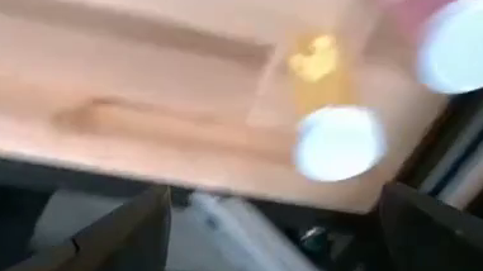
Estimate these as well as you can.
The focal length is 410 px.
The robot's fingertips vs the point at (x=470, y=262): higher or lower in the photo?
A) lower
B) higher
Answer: B) higher
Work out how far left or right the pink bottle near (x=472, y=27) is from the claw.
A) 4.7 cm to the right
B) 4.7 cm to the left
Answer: A) 4.7 cm to the right
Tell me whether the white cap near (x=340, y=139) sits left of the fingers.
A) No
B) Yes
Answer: A) No
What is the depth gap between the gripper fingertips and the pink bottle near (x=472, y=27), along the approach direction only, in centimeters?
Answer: 0.9 cm
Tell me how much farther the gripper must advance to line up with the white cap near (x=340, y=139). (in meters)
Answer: 0.020 m
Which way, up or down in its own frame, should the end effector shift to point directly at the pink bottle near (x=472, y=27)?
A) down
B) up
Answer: B) up
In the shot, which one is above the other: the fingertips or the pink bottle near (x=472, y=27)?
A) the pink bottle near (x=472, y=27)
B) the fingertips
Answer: A) the pink bottle near (x=472, y=27)
